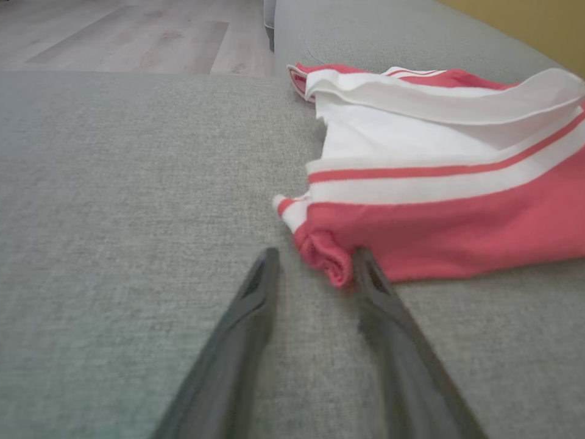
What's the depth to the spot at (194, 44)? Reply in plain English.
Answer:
Looks like 153 cm.
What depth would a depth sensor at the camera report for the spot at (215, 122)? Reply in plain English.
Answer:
Its depth is about 17 cm.
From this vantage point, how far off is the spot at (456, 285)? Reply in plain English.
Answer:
It's 10 cm away.
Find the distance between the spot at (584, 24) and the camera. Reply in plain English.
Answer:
It's about 54 cm away.
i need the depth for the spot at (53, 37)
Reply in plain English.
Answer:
It's roughly 146 cm from the lens.
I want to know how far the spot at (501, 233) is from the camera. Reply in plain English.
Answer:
Estimated at 10 cm.
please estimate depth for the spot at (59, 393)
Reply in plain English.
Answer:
Maybe 7 cm.
